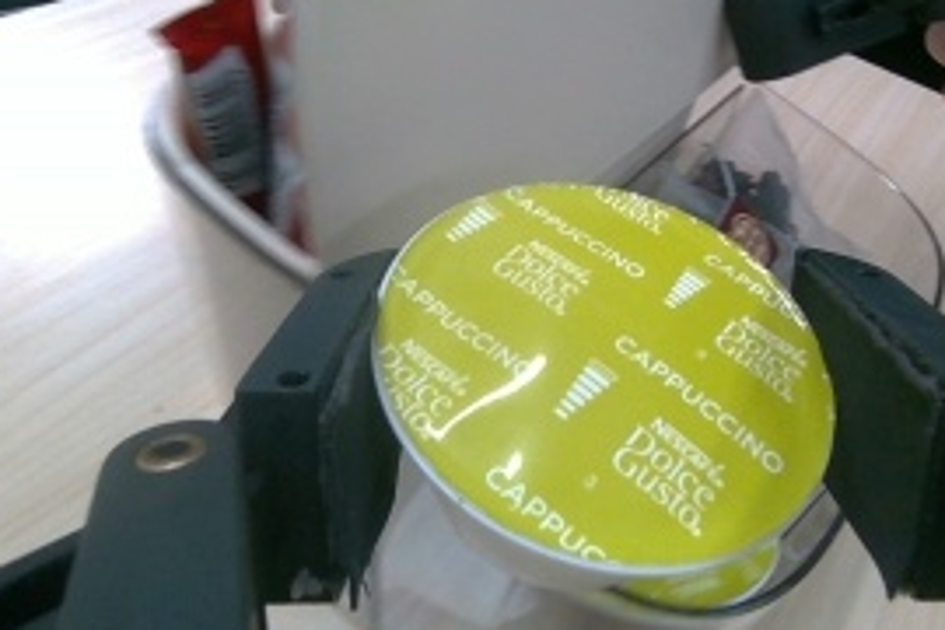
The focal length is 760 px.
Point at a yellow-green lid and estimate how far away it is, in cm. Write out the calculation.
Location: (603, 376)
Opposite edges: (390, 271), (812, 482)
Size in pixels = √((812 - 390)² + (482 - 271)²) = 472 px
Actual size ≈ 4.9 cm
Depth = focal length · actual size / size in pixels = 760 · 4.9 / 472 = 7.9 cm
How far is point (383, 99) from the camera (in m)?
0.105
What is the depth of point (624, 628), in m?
0.134
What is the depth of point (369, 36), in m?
0.098
